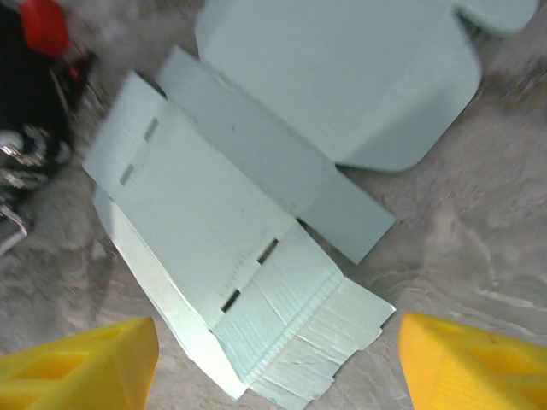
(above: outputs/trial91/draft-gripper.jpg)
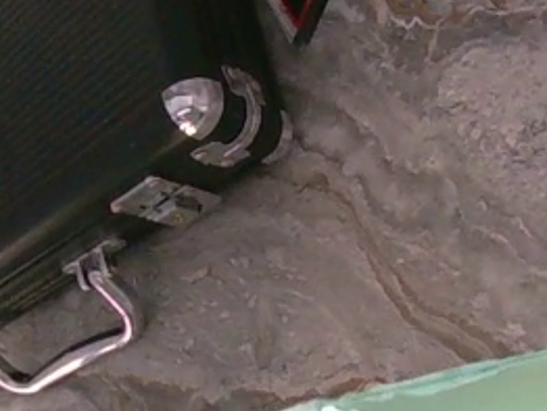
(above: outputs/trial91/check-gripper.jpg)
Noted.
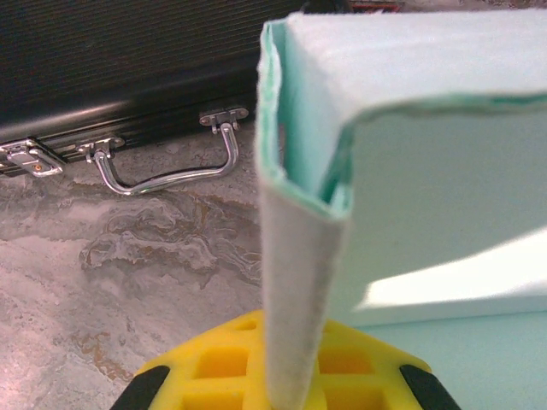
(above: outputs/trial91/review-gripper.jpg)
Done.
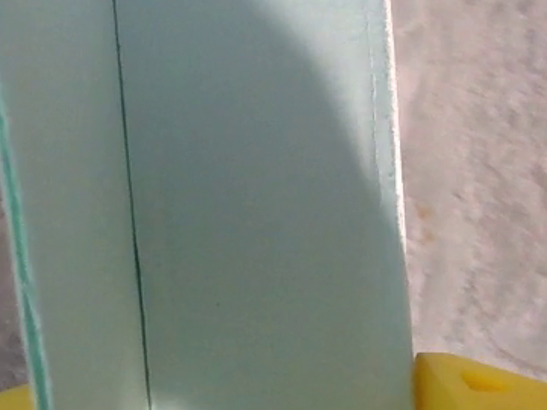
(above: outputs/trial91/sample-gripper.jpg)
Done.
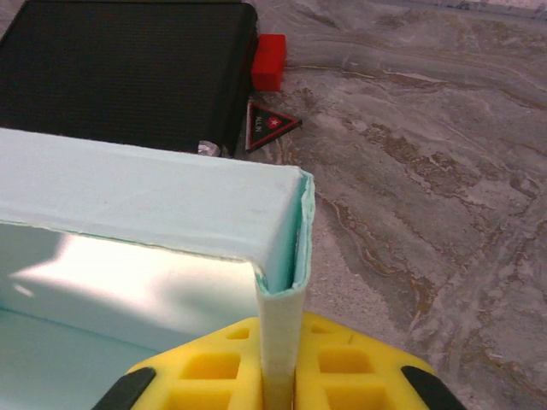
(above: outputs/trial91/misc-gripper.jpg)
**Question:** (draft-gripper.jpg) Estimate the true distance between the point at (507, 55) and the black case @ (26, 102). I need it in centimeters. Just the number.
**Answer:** 39.7

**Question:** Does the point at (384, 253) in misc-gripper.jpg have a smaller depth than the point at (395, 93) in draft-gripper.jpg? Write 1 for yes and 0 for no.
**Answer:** 0

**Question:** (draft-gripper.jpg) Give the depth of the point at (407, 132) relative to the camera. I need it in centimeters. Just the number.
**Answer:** 18.8

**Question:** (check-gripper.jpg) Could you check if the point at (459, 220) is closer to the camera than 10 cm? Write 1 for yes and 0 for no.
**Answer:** 0

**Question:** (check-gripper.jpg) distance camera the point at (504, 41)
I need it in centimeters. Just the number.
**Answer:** 28.6

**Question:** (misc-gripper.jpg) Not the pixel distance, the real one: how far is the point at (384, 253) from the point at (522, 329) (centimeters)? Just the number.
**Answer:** 12.2

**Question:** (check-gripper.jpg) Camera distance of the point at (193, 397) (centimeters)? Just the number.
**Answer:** 34.2

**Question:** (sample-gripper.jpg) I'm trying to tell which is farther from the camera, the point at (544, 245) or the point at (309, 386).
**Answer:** point at (544, 245)

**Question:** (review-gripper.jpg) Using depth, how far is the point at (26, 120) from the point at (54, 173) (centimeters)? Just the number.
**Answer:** 5.2

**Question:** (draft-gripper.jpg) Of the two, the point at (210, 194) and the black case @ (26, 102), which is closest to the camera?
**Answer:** point at (210, 194)

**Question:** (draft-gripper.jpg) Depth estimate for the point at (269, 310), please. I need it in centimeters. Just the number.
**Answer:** 20.3

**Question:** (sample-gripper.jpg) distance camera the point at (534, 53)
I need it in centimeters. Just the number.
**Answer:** 16.4

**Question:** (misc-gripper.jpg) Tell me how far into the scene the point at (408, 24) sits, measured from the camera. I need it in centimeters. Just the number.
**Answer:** 41.0

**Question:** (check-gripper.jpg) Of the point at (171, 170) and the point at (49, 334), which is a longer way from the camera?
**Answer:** point at (49, 334)

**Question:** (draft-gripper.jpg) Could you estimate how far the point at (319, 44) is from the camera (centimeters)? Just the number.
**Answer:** 21.1

